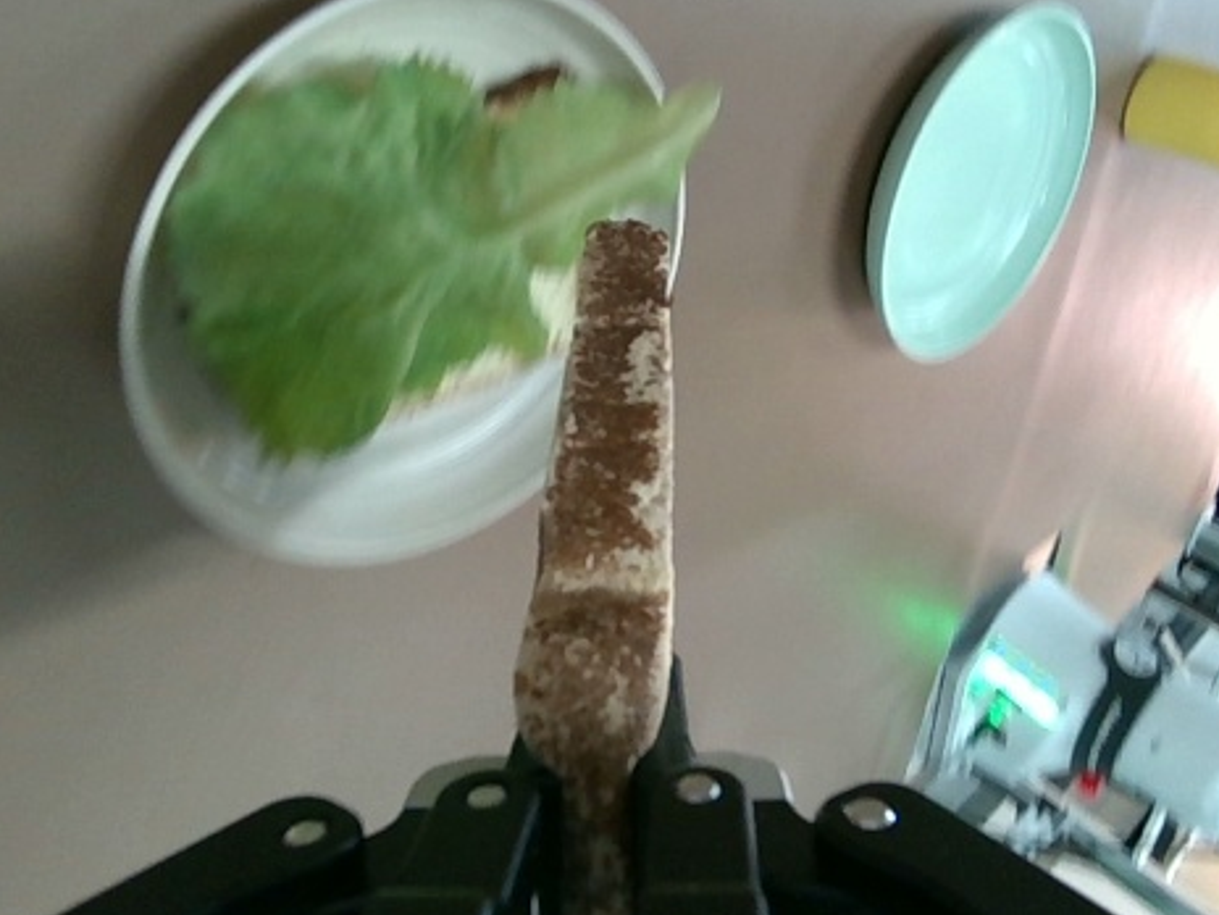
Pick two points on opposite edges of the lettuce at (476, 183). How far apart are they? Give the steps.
Actual size ≈ 16.5 cm
Opposite edges: (184, 320), (653, 101)
Size in pixels = √((653 - 184)² + (320 - 101)²) = 518 px
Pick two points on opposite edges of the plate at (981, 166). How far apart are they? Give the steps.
Actual size ≈ 19.7 cm
Opposite edges: (906, 352), (1050, 5)
Size in pixels = √((1050 - 906)² + (352 - 5)²) = 376 px
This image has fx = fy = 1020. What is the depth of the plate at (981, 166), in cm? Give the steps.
Distance = focal length × actual size / size in pixels = 1020 × 19.7 / 376 = 53.4 cm
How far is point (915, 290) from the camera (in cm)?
58.3
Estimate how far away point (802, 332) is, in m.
0.53
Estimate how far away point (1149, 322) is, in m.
0.94
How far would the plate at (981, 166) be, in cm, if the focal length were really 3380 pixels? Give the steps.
Distance = focal length × actual size / size in pixels = 3380 × 19.7 / 376 = 177.1 cm
